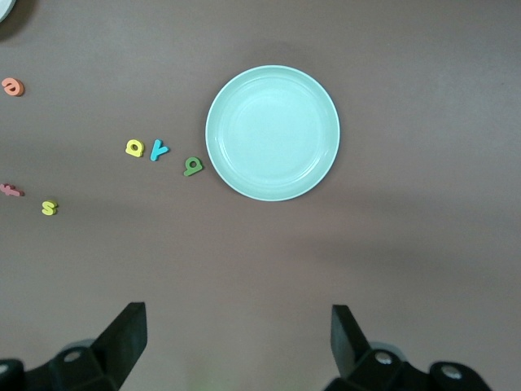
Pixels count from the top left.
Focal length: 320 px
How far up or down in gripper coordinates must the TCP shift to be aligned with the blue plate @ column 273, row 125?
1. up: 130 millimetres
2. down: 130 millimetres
1.
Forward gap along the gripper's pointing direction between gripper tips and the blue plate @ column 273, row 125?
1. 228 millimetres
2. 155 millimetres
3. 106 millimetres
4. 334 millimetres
4.
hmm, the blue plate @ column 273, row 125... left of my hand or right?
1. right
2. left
1.
